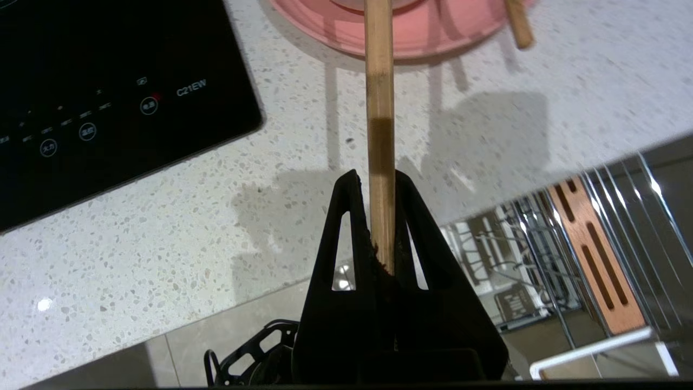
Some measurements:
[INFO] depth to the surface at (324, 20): 22.1 centimeters
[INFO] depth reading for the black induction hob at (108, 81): 23.7 centimeters
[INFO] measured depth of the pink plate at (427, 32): 21.6 centimeters
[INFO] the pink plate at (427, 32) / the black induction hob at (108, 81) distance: 21.4 centimeters
